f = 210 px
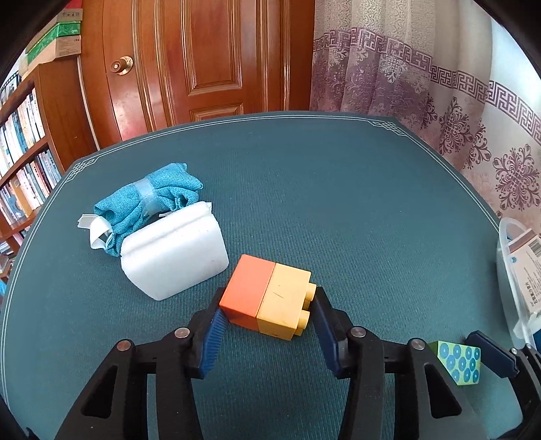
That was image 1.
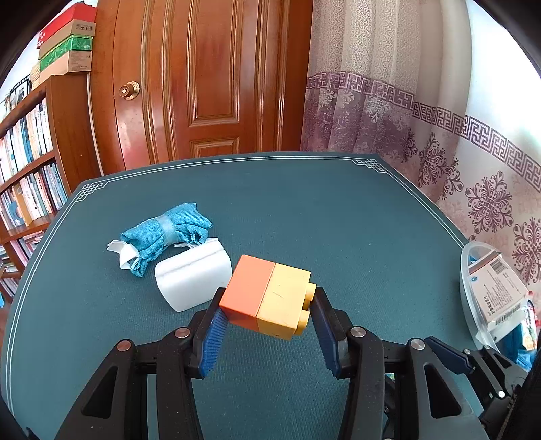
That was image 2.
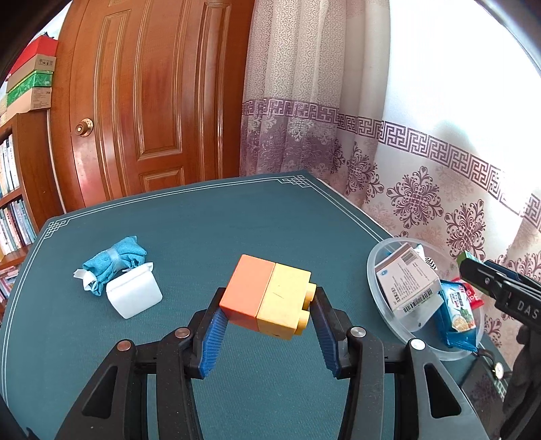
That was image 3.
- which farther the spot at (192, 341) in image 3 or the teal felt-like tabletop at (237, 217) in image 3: the teal felt-like tabletop at (237, 217) in image 3
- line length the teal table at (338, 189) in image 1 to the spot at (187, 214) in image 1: 149 millimetres
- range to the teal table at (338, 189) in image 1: 198 millimetres
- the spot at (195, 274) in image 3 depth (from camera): 261 millimetres
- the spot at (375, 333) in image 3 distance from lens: 207 millimetres
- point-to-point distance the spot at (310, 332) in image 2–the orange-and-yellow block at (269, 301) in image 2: 88 millimetres
